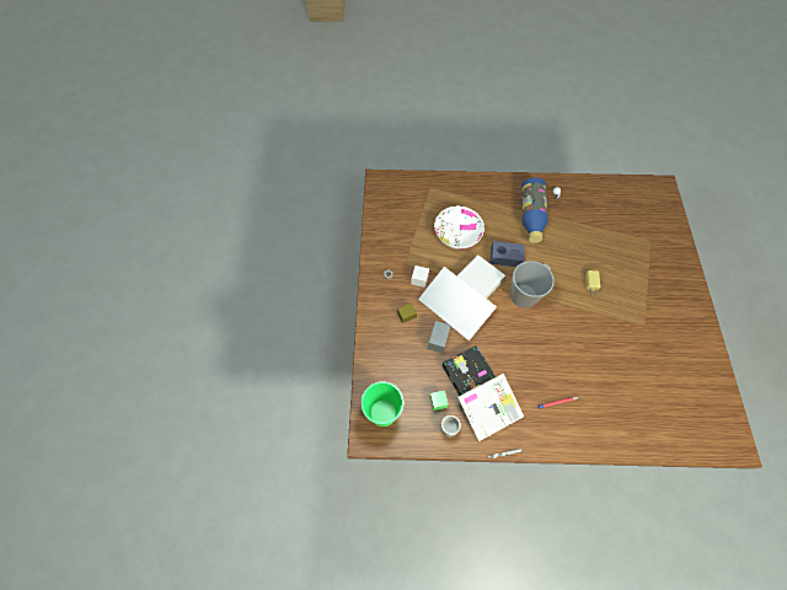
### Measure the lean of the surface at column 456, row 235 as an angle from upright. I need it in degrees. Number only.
90

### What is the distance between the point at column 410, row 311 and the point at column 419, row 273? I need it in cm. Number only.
9.4

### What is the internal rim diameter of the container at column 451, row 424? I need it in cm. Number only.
3.2

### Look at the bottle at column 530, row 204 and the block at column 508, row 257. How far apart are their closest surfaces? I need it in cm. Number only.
2.2

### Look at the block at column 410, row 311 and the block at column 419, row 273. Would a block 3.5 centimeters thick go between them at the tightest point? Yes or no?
yes

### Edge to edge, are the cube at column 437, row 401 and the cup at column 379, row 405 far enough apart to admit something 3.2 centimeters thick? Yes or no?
yes

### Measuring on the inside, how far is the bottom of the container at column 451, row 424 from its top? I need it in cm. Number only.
2.9

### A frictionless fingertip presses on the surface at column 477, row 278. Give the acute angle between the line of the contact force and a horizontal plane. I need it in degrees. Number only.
90

